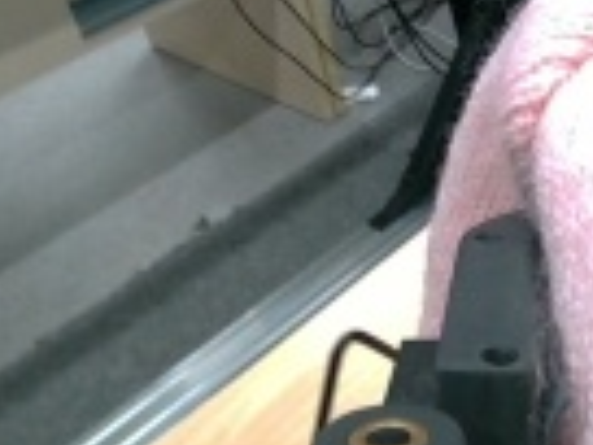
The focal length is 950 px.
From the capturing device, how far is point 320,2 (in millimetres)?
1655

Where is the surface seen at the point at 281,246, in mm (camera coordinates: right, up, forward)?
(-18, -37, 1518)

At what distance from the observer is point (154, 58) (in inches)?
82.03

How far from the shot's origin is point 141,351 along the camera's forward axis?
1.41 metres

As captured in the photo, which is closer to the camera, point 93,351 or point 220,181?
point 93,351

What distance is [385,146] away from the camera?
5.488 feet

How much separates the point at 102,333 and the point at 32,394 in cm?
12.4

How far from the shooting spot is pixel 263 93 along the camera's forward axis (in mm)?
1884

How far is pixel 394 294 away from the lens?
20.25 inches

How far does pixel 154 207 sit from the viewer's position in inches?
65.62

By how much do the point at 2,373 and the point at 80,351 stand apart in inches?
4.11

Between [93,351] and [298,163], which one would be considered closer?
[93,351]

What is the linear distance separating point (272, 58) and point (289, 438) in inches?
54.04

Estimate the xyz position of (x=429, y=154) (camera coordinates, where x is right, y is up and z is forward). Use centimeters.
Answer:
(20.8, 10.6, 147.8)

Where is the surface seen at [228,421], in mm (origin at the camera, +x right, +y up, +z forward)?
(-30, -95, 476)

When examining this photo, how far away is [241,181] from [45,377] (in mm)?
459

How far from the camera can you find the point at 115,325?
57.57 inches

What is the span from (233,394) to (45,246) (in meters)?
1.21

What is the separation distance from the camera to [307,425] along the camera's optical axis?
1.506 feet

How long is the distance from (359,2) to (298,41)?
1.472 ft
